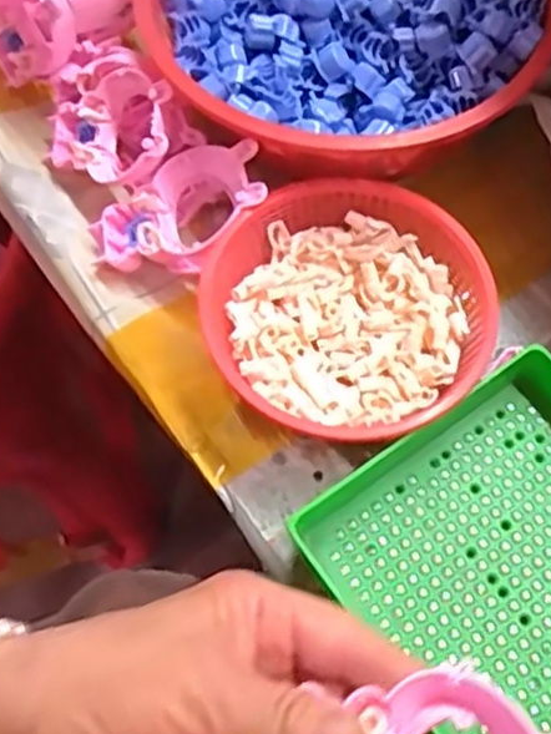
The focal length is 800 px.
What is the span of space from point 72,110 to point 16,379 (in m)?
0.334

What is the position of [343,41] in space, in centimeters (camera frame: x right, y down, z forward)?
(3.7, -17.5, 41.9)

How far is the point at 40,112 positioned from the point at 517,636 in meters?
0.390

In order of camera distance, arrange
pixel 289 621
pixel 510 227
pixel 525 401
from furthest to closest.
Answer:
pixel 510 227 > pixel 525 401 > pixel 289 621

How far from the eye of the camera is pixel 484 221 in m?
0.446

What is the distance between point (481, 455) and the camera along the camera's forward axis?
1.233ft

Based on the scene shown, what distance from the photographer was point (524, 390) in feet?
1.281

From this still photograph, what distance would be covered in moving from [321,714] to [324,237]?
0.239 metres

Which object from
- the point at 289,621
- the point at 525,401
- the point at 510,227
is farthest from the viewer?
the point at 510,227

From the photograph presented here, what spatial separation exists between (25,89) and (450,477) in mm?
336

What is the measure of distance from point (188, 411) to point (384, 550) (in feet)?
0.380

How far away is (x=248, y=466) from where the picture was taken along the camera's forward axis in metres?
0.391

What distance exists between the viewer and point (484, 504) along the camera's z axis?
36.6cm

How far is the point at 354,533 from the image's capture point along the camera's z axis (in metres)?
0.364

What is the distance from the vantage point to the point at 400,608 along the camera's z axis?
1.145 ft

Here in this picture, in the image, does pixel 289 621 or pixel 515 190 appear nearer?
pixel 289 621

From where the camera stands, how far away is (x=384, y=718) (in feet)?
0.839

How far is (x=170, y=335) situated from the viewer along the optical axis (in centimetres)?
42.1

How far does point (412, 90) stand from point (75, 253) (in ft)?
0.657

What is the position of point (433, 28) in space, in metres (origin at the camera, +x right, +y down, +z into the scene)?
(0.082, -0.177, 0.400)

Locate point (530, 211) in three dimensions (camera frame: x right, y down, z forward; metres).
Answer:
(0.148, -0.091, 0.446)

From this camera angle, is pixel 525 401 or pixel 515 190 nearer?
pixel 525 401
